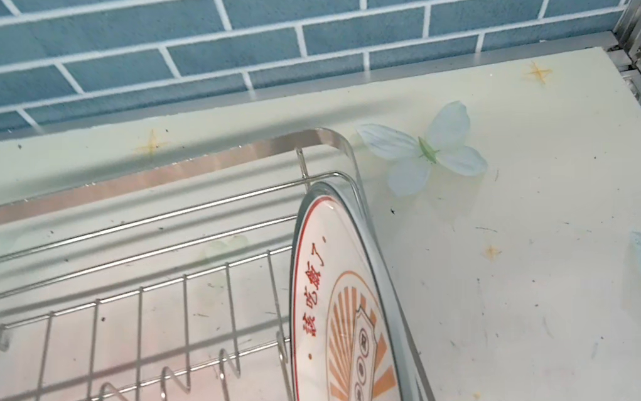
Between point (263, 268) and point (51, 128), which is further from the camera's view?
point (51, 128)

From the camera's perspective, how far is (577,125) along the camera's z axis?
36.3cm

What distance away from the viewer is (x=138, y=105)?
474 millimetres

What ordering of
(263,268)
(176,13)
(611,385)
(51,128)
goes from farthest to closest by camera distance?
(51,128), (176,13), (263,268), (611,385)

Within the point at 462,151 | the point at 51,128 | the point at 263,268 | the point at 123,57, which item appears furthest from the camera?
the point at 51,128

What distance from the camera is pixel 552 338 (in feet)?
0.907

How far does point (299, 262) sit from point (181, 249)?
0.160 m

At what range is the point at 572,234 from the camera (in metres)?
0.313

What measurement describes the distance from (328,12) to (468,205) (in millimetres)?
212

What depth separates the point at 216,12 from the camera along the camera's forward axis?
1.298 feet

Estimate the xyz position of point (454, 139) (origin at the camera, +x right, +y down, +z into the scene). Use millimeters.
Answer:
(125, -52, 375)

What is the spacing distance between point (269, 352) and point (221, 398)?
40 mm

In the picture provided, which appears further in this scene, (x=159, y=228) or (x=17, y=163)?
(x=17, y=163)

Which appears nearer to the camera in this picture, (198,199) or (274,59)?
(198,199)

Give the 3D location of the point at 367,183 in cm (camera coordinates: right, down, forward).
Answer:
(4.4, -1.3, 36.6)

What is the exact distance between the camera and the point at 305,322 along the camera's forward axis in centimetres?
23.5

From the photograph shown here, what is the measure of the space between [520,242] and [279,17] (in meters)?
0.284

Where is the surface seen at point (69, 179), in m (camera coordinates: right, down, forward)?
(-0.219, -0.017, 0.415)

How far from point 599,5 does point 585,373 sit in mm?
362

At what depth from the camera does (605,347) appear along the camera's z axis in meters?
0.267

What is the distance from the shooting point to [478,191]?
0.345 m

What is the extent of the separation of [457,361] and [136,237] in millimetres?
270

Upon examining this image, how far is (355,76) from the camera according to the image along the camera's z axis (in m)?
0.446
